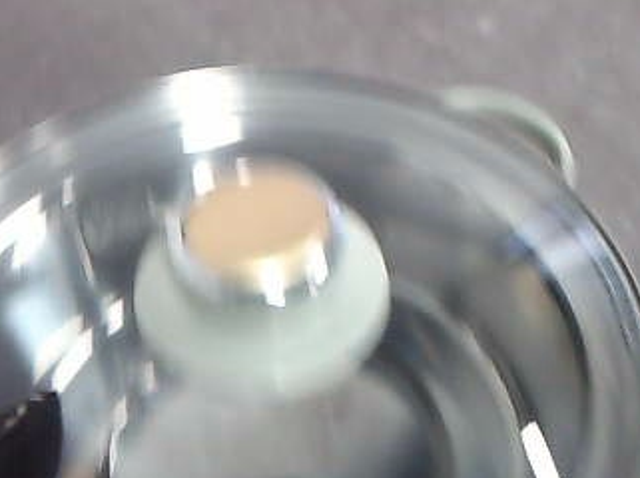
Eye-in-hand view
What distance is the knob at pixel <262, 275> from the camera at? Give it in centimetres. Approximately 22.7 cm.
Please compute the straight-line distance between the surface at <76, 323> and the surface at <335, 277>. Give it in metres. Approximately 0.144 m.
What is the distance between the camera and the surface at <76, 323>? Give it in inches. Approximately 13.8 in.
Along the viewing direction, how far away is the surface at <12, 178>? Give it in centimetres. Approximately 32.1 cm.
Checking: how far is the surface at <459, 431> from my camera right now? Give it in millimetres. Approximately 363 mm.
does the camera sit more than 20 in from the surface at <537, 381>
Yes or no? No.
